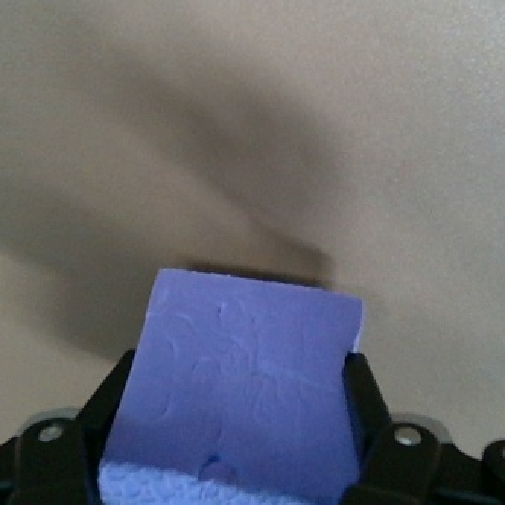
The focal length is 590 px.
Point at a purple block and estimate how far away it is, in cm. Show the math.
Pixel: (235, 391)
Edge pixels: (136, 358), (344, 402)
Apparent span = sqrt((344 - 136)**2 + (402 - 358)**2) = 213 px
Physical span ~ 4.9 cm
Distance = focal length * physical span / apparent span = 590 * 4.9 / 213 = 13.6 cm
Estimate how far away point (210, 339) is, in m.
0.143
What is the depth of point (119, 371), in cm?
14.4
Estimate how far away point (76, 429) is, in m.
0.117
